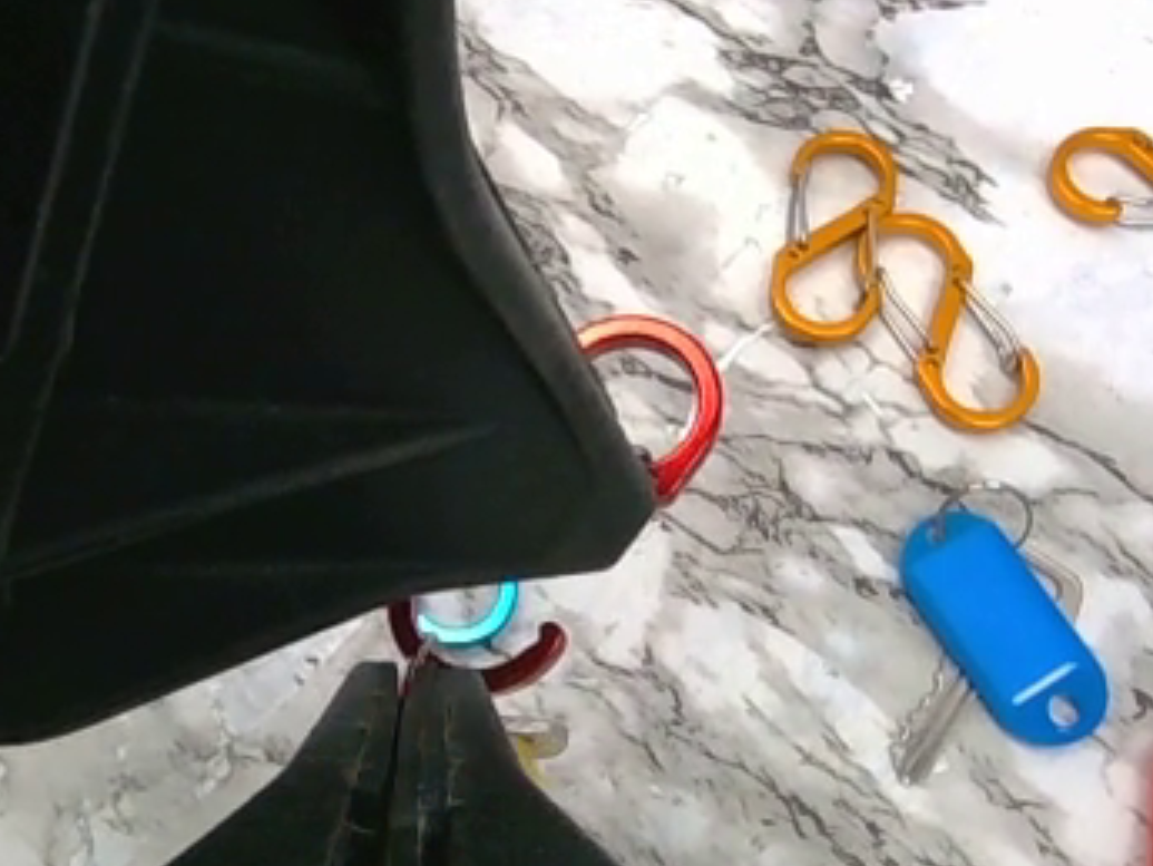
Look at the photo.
[request] Suppose a sheet of paper hides the photo's right half. Would most of the silver key @ [937, 720] be hidden?
(A) yes
(B) no
[reply] A
[request] If the blue-tagged key @ [1004, 630] must end up exactly halfway across the photo, which way does it travel, right or left?
(A) left
(B) right
[reply] A
